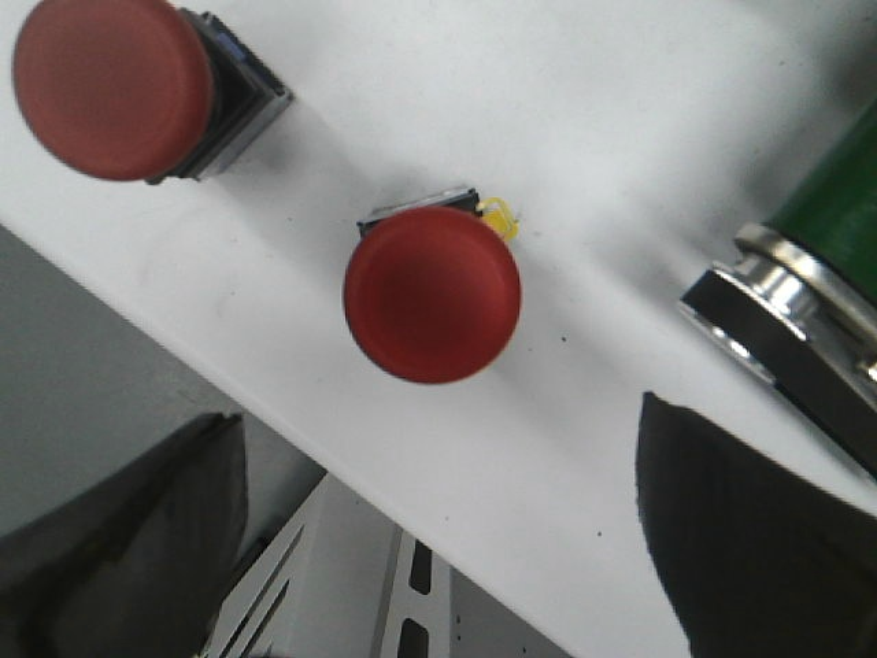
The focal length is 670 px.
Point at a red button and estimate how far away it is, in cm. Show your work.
Position in the image: (114, 82)
Opposite edges: (15, 89), (211, 89)
Apparent span = 211 - 15 = 196 px
Actual span ≈ 3.8 cm
Distance = focal length × actual span / apparent span = 670 × 3.8 / 196 = 13.0 cm
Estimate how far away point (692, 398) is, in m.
0.23
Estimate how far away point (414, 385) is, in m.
0.23
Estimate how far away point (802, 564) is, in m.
0.07
